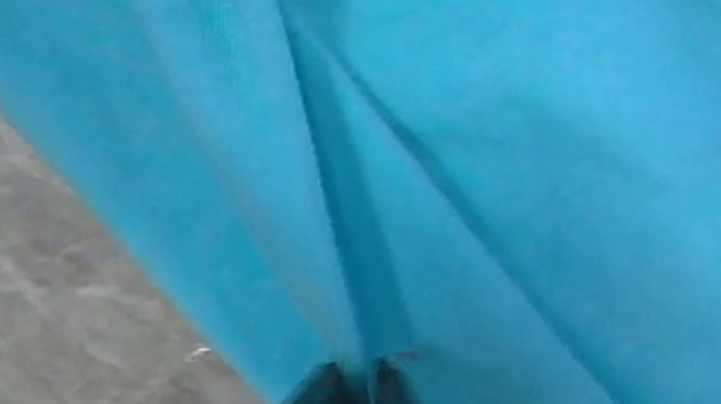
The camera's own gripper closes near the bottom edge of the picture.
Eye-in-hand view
> Depth estimate for the teal cloth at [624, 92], please. Tell me briefly.
It's about 15 cm away.
> How far to the left or right of where the gripper is pointing is the teal cloth? Tell me briefly.
Close to 5 cm right.
